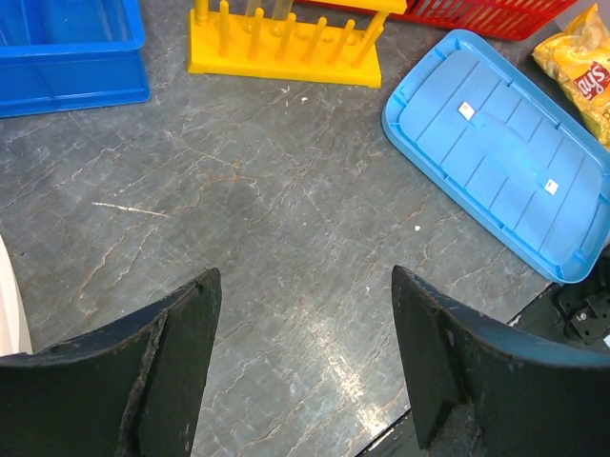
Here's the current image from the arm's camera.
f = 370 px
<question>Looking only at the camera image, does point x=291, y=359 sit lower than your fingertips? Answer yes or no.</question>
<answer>Yes.</answer>
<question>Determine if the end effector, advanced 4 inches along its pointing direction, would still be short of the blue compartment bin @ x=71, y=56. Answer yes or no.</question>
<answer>Yes</answer>
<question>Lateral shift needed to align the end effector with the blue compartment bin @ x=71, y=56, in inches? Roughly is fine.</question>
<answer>It comes to 8 inches left.</answer>
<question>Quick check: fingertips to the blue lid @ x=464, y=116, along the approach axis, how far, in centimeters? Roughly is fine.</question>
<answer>Roughly 35 centimeters.</answer>
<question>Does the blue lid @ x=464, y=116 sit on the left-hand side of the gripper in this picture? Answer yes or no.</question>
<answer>No</answer>
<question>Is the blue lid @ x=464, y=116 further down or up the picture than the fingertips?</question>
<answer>In the picture, the blue lid @ x=464, y=116 appears further up.</answer>
